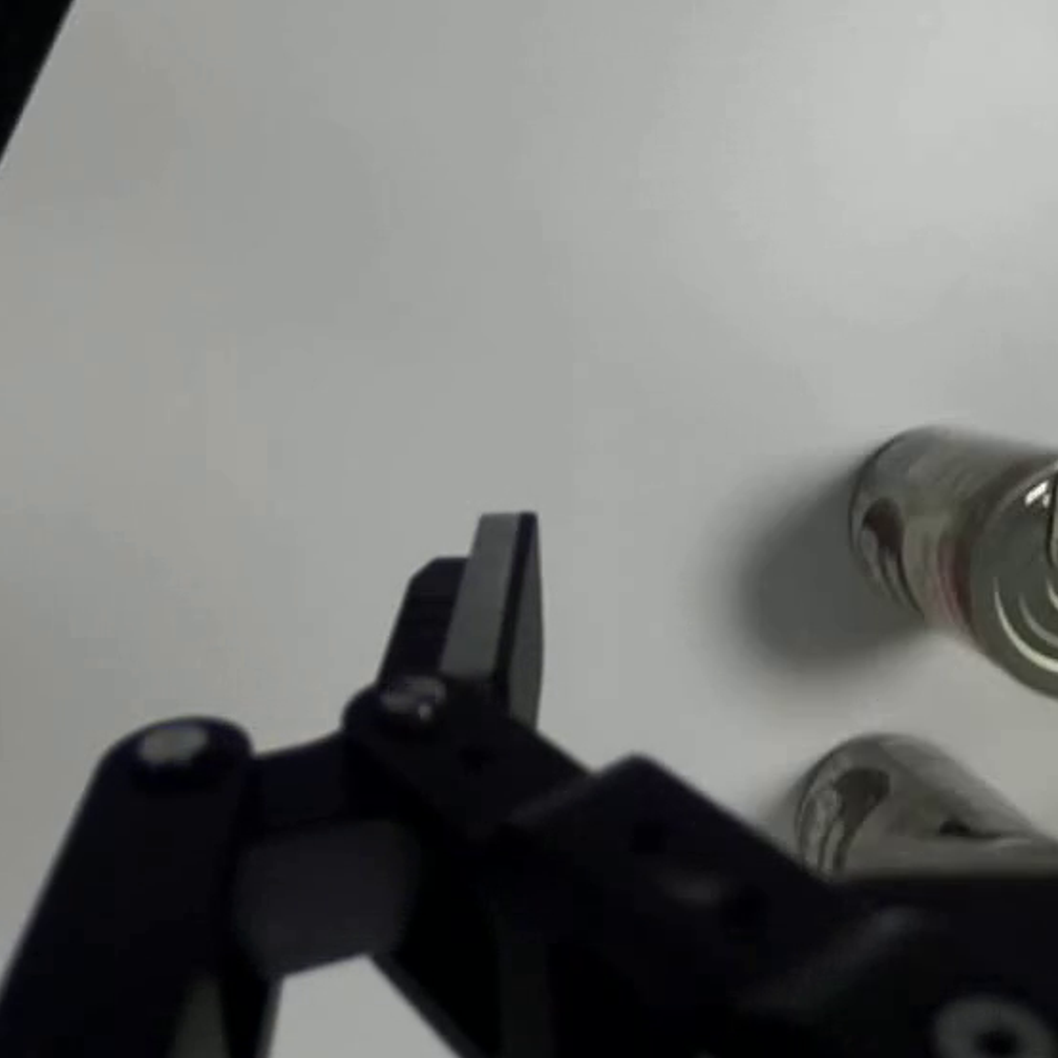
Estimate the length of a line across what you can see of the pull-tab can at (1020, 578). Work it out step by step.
Physical size ≈ 6.6 cm
Edges: (1005, 671), (1042, 449)
Size in the image = √((1042 - 1005)² + (671 - 449)²) = 225 px
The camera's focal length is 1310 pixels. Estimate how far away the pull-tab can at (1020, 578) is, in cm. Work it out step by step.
Depth = focal length × physical size / size in the image = 1310 × 6.6 / 225 = 38.4 cm
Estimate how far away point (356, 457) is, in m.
0.446
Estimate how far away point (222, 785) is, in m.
0.103
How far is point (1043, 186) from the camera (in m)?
0.485
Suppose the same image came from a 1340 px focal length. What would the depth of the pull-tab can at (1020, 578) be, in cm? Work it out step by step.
Depth = focal length × physical size / size in the image = 1340 × 6.6 / 225 = 39.3 cm
